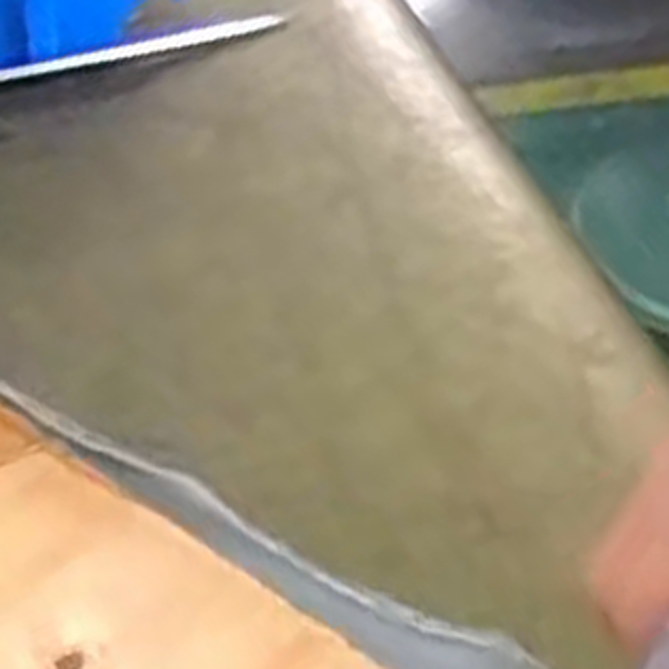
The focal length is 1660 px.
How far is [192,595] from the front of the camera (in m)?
0.485

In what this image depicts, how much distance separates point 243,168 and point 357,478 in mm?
208

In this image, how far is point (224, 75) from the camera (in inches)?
31.20

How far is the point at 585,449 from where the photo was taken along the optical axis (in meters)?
0.590

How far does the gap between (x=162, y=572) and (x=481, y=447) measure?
0.148 meters

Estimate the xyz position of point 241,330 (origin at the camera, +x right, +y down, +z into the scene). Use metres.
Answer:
(-0.036, -0.002, 0.646)

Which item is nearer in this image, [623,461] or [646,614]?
[646,614]

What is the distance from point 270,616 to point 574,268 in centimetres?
25.8

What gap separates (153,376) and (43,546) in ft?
0.441

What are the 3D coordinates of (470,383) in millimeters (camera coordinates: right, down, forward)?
(51, 18, 621)

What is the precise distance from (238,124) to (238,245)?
95mm

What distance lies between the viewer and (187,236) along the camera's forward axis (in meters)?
0.693

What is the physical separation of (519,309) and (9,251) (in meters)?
0.208

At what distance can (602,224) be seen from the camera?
203.4 centimetres

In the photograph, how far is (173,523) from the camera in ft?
1.661

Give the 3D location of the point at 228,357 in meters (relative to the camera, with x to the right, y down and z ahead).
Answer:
(-0.040, 0.009, 0.632)

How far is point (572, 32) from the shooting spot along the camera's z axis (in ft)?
8.000

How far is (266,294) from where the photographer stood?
0.664 metres

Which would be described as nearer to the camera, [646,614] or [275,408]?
[646,614]

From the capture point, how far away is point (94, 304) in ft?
2.148
